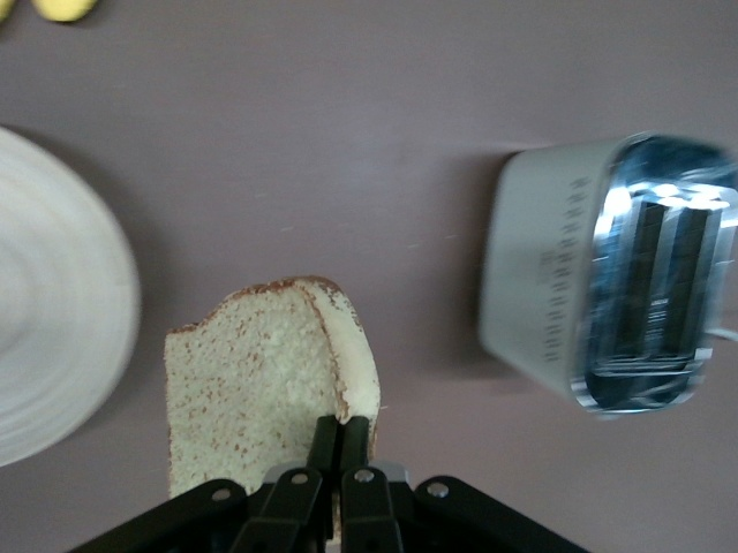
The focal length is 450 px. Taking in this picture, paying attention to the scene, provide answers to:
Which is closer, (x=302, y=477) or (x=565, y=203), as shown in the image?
(x=302, y=477)

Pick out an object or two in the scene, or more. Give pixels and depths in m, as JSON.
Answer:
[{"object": "bread", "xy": [260, 386], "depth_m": 0.175}]

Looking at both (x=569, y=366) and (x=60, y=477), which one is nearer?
(x=569, y=366)

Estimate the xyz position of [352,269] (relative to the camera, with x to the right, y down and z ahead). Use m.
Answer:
(-0.021, -0.010, 0.477)

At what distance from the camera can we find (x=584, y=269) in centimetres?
37.1

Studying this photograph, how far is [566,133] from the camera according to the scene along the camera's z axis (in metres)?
0.53

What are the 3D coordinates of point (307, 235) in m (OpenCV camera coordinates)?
(-0.066, -0.044, 0.456)

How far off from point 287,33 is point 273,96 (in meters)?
0.06

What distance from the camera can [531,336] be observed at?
434 mm

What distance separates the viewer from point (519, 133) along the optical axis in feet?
1.66

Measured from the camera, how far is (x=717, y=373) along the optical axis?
692 mm

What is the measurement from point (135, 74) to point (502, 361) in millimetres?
498

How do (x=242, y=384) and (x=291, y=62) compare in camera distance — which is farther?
(x=291, y=62)

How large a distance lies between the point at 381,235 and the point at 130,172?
0.806 feet

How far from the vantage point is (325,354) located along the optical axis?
6.53 inches

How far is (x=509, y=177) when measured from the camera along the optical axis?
48.4cm

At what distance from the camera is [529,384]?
583mm

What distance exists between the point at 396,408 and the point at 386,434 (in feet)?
0.12
